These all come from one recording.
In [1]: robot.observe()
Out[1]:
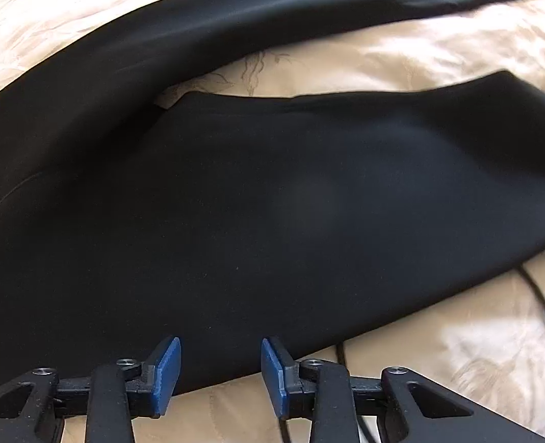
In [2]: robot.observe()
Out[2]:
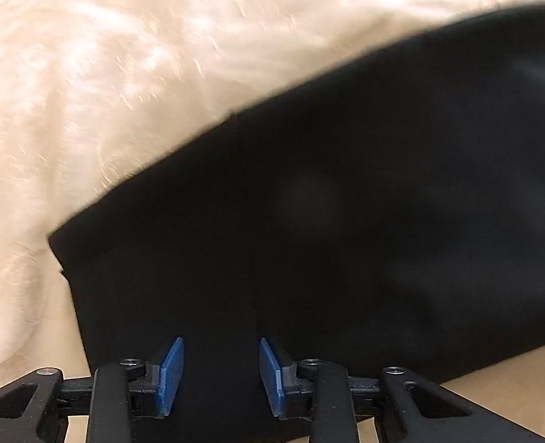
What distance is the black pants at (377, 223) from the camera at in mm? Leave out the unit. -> 157
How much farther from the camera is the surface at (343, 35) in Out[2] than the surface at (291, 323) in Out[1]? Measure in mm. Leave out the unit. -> 25
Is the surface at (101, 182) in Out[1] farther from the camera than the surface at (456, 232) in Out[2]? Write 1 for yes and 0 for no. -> 1
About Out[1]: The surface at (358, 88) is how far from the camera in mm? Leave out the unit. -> 232
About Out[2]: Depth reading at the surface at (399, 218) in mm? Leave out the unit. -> 155
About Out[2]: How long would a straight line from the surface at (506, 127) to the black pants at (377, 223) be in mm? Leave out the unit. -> 85
